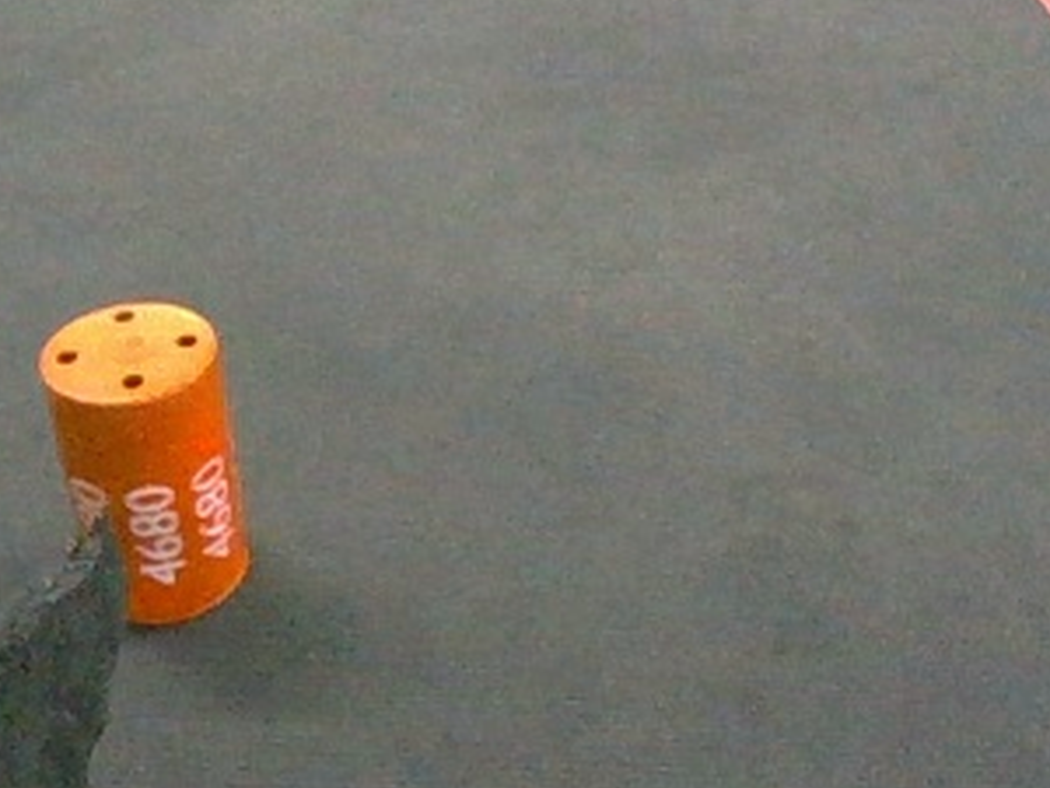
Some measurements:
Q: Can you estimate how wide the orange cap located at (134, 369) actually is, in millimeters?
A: approximately 43 mm
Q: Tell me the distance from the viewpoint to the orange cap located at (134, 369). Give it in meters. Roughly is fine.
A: approximately 0.36 m
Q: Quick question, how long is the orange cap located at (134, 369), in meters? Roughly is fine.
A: approximately 0.09 m
